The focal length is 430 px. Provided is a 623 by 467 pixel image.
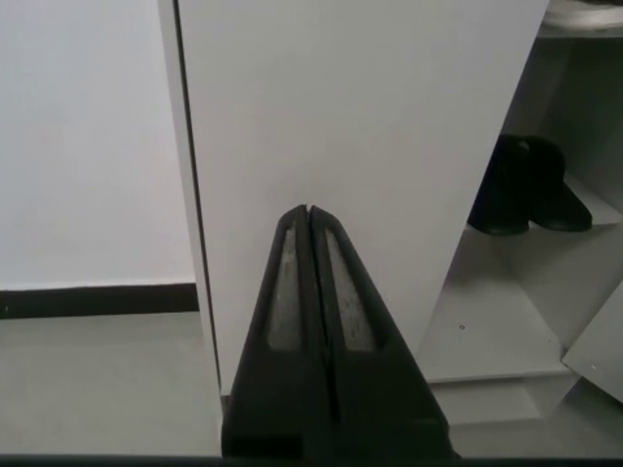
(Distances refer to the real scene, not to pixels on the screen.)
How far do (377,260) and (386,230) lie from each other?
36 mm

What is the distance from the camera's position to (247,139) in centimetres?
30.6

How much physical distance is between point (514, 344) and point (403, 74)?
20.08 inches

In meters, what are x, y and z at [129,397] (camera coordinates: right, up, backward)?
(-0.303, -0.273, -0.673)

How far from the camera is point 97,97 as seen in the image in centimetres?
55.9

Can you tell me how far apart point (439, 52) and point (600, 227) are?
0.427m

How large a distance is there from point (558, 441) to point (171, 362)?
64.6 cm

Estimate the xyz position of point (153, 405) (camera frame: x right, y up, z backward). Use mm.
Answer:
(-259, -282, -668)

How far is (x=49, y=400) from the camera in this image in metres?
0.656

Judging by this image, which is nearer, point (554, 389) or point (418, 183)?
point (418, 183)

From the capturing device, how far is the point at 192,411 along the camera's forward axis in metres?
0.668

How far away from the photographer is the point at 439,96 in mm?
318

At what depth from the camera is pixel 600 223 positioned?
0.550 m

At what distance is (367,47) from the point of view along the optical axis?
0.285 m

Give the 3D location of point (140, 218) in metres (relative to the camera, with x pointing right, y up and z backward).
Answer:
(-0.286, 0.025, -0.686)

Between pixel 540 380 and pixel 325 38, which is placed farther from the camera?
pixel 540 380

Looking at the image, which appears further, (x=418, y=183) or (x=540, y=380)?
(x=540, y=380)

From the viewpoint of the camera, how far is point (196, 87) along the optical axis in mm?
274

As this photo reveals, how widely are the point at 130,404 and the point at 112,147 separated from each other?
1.356ft

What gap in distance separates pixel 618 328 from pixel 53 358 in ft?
2.810

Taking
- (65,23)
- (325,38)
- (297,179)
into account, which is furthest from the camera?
(65,23)

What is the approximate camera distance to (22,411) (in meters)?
0.638

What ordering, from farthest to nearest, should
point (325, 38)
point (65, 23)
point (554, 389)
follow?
point (554, 389), point (65, 23), point (325, 38)
